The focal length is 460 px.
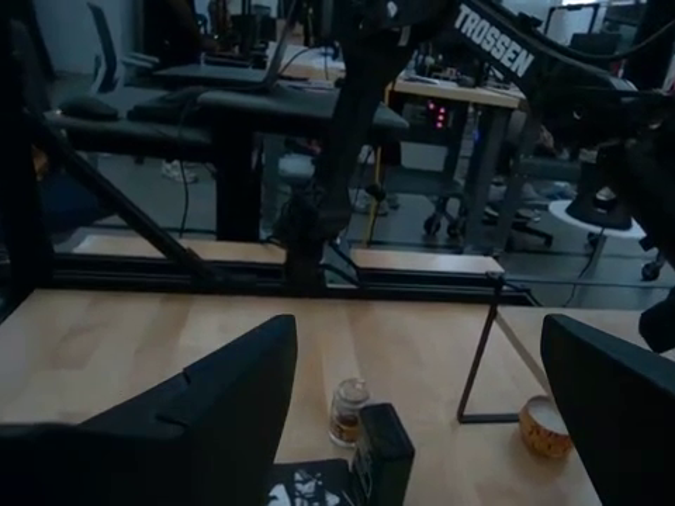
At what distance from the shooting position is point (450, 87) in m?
2.318

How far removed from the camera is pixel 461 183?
9.582ft

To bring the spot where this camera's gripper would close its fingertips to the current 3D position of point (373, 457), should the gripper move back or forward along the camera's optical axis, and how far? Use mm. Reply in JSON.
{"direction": "forward", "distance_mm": 243}

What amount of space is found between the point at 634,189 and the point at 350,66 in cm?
32.8

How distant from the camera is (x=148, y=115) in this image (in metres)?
1.052

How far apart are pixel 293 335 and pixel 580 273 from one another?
3048 mm

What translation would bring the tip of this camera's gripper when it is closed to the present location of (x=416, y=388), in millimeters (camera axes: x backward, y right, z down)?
(-423, 74, 140)

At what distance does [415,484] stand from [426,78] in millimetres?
2369

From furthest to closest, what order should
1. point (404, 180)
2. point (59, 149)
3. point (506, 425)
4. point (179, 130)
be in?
1. point (404, 180)
2. point (179, 130)
3. point (59, 149)
4. point (506, 425)

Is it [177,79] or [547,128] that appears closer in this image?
[547,128]

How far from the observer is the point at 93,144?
0.999m

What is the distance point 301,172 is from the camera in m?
2.704

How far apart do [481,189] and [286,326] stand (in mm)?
2694

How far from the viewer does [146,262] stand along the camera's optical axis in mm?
710

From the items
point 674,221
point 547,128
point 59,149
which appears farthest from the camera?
point 59,149

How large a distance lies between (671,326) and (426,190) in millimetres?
2628

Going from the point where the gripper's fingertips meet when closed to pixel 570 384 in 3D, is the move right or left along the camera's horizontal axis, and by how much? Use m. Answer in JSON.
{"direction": "right", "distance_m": 0.028}

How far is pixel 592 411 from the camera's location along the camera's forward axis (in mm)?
81

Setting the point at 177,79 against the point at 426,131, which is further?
the point at 426,131

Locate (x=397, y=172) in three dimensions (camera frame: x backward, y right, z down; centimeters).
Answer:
(-292.3, 38.7, -51.7)

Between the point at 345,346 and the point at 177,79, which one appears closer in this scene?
the point at 345,346

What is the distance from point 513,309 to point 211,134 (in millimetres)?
810

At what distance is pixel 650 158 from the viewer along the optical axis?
0.318 metres

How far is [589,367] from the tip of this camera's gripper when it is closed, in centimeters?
3.8

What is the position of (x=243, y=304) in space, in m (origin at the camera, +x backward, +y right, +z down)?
(-0.663, -0.131, 0.073)

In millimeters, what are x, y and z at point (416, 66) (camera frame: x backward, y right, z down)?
(-2426, 427, -996)

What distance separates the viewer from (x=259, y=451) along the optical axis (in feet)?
0.278
